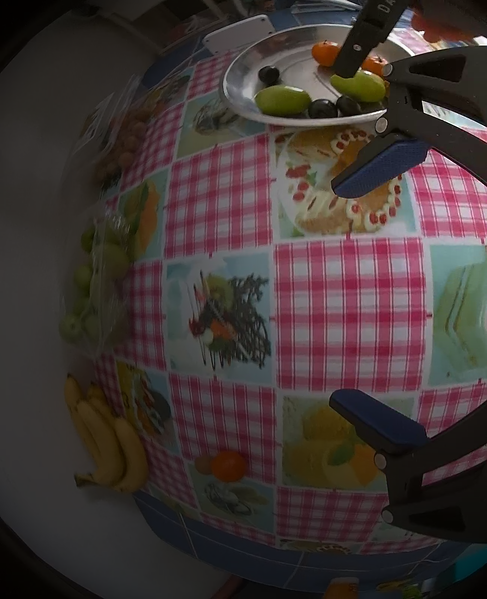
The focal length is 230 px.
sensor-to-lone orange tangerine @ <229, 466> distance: 17.6 centimetres.
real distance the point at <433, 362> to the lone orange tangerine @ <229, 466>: 20.4 centimetres.
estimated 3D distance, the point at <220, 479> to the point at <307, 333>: 17.2 centimetres.
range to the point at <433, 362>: 13.9 centimetres.
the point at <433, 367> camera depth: 13.9 centimetres.
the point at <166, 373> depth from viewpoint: 23.0 centimetres.
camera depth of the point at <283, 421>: 18.4 centimetres.
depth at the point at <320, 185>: 17.4 centimetres.
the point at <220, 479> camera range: 17.3 centimetres.
